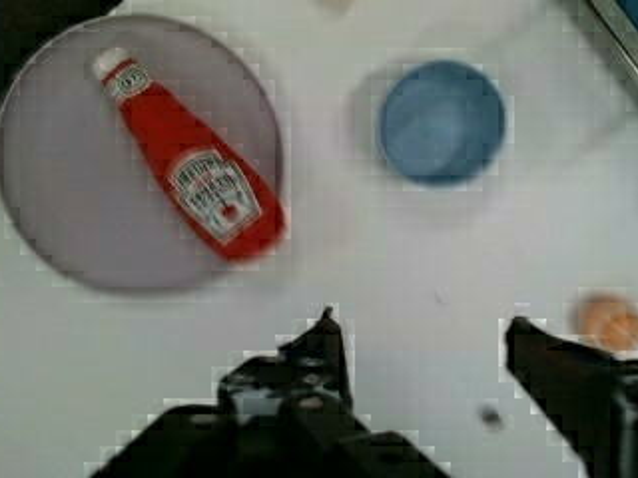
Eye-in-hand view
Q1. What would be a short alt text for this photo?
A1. Gripper above a ketchup bottle on a plate

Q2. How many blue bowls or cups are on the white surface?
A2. Just one

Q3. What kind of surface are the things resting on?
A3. They are on a plain, white, flat surface.

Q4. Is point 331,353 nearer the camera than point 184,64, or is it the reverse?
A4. point 331,353

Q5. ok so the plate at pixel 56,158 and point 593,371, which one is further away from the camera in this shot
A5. plate at pixel 56,158

